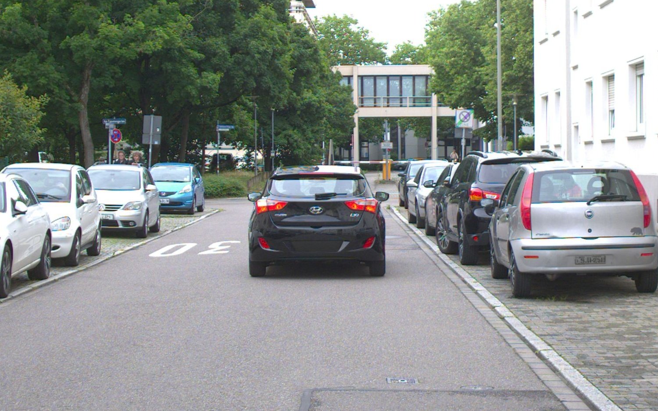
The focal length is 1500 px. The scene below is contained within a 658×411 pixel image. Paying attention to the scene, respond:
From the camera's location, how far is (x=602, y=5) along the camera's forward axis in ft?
121

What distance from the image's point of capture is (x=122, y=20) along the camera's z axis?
209 feet

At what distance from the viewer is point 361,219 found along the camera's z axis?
18799 millimetres

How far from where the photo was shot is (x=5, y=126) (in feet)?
144

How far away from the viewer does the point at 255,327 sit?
13878 millimetres

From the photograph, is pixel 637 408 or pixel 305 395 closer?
pixel 637 408

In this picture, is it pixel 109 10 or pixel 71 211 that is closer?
pixel 71 211

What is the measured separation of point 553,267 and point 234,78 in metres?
52.4

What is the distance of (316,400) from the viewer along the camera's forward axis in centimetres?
980

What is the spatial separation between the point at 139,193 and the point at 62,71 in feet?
99.6

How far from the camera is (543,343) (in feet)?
41.1

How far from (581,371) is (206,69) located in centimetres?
5529

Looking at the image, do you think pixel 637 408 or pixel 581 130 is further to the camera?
pixel 581 130

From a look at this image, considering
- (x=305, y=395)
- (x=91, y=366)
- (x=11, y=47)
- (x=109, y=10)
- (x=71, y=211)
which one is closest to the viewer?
(x=305, y=395)

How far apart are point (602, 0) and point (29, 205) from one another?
2151 cm

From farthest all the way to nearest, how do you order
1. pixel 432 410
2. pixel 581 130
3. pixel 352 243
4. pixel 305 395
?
pixel 581 130, pixel 352 243, pixel 305 395, pixel 432 410

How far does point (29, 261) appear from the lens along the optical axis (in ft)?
60.8

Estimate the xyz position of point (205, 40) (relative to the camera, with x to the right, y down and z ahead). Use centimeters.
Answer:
(-550, -733, 6711)

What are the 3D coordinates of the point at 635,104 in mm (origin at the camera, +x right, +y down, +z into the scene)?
(6335, -2063, 30904)

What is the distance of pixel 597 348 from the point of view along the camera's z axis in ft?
40.3

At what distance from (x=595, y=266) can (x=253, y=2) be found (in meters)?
53.5

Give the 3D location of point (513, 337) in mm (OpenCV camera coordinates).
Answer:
(1618, 1159, 13225)

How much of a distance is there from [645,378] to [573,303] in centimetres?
536
